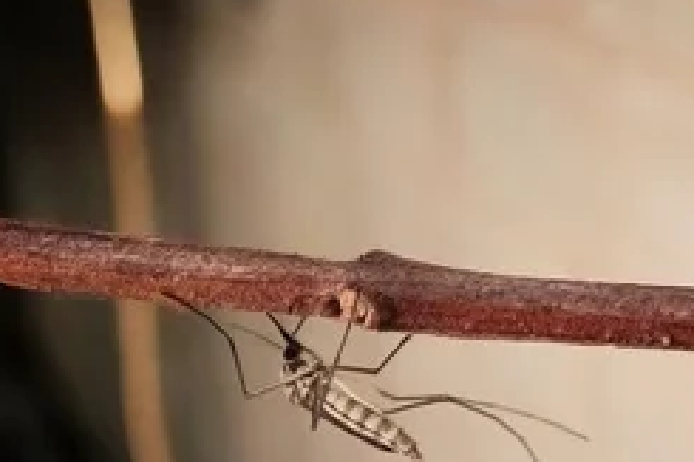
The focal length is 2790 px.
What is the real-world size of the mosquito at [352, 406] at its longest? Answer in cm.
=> 1.9 centimeters.
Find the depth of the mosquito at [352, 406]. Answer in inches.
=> 4.8 inches.
